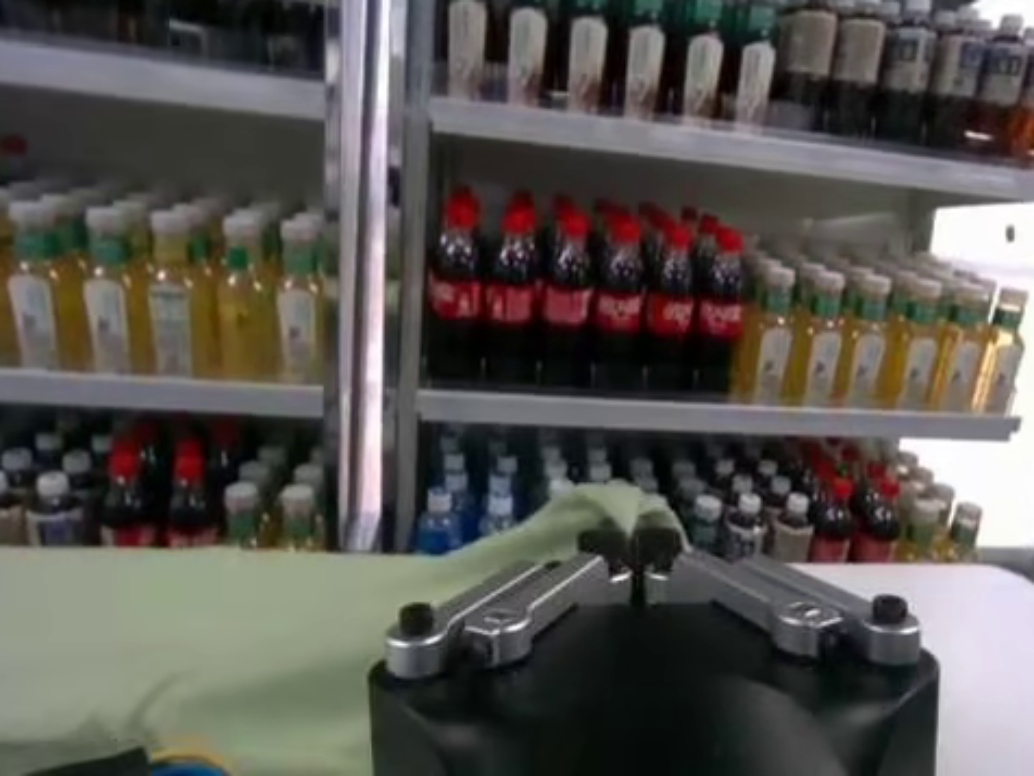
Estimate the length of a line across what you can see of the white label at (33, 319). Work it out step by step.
Physical size ~ 10.7 cm
Edges: (29, 275), (38, 366)
Size in the image = sqrt((38 - 29)**2 + (366 - 275)**2) = 91 px
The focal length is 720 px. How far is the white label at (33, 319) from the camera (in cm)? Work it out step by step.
Depth = focal length * physical size / size in the image = 720 * 10.7 / 91 = 84.7 cm
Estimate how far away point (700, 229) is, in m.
1.060
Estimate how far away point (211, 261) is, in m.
0.889
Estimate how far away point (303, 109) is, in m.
0.830
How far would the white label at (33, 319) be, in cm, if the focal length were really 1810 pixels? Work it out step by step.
Depth = focal length * physical size / size in the image = 1810 * 10.7 / 91 = 212.8 cm
